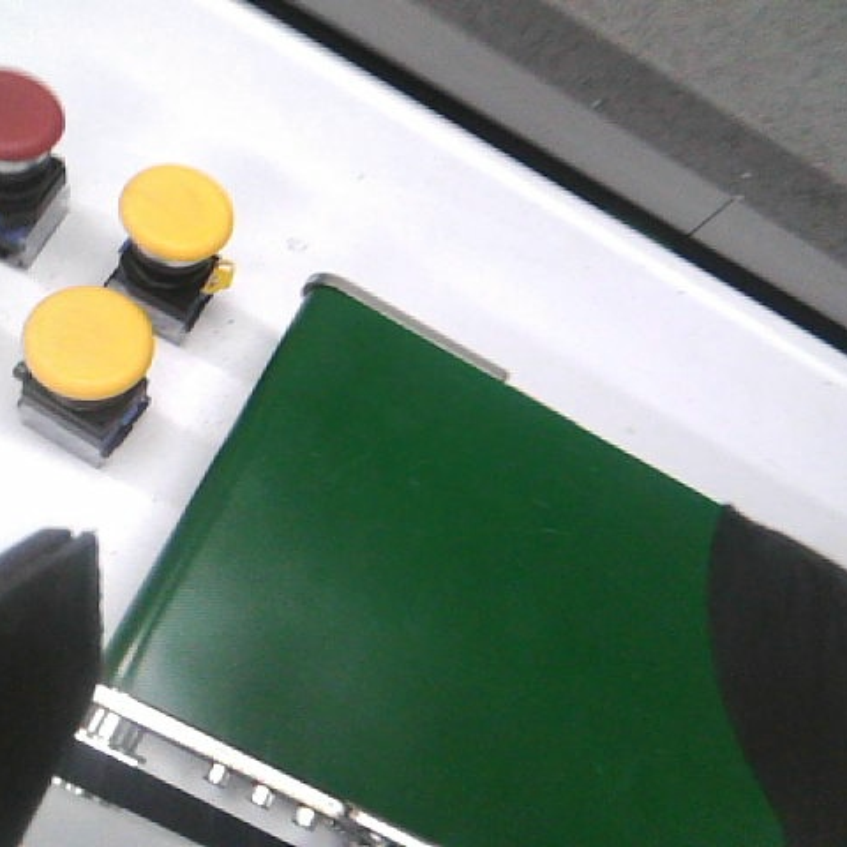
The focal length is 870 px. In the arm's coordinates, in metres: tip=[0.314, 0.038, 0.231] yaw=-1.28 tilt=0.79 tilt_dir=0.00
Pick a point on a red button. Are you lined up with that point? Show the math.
Red button: at (0, 113)
Going straight down, the gripper lands at: (234, 691)
Error right in the image: about -0.094 m
Error up in the image: about 0.175 m
Image right, in the arm's axes = (cos(yaw), sin(yaw)) = (cos(-1.28), sin(-1.28)) = (0.287, -0.958)
Image up, in the arm's axes = (-sin(yaw), cos(yaw)) = (0.958, 0.287)
Move = error right * image right + error up * image up = -0.094 * (0.287, -0.958) + 0.175 * (0.958, 0.287) = (0.141, 0.140) m
Goal = tip + move = (0.314, 0.038) + (0.141, 0.140) = (0.455, 0.178) m
Distance to move = sqrt(0.141^2 + 0.140^2) = 0.199 m
Lined up (within 0.02 m)? 0.199 >= 0.02, so no
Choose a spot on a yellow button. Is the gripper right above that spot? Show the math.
Yellow button: at (85, 336)
Going straight down, the gripper lands at: (234, 691)
Error right in the image: about -0.056 m
Error up in the image: about 0.101 m
Image right, in the arm's axes = (cos(yaw), sin(yaw)) = (cos(-1.28), sin(-1.28)) = (0.287, -0.958)
Image up, in the arm's axes = (-sin(yaw), cos(yaw)) = (0.958, 0.287)
Move = error right * image right + error up * image up = -0.056 * (0.287, -0.958) + 0.101 * (0.958, 0.287) = (0.081, 0.083) m
Goal = tip + move = (0.314, 0.038) + (0.081, 0.083) = (0.395, 0.121) m
Distance to move = sqrt(0.081^2 + 0.083^2) = 0.116 m
Lined up (within 0.02 m)? 0.116 >= 0.02, so no
